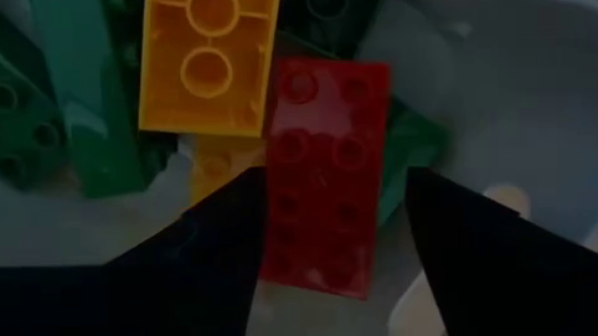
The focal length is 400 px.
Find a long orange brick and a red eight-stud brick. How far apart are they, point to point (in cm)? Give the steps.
Long orange brick: pixel (211, 3), depth ≈ 9.8 cm
Red eight-stud brick: pixel (323, 114), depth ≈ 10.8 cm
Gap in the image plane ≈ 3.9 cm
Depth gap = 10.8 - 9.8 = 1.0 cm
Distance = √(gap in the image plane² + depth gap²) = √(3.9² + 1.0²) = 4.0 cm
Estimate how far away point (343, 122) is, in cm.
10.7
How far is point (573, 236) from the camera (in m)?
0.087
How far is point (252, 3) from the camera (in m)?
0.098
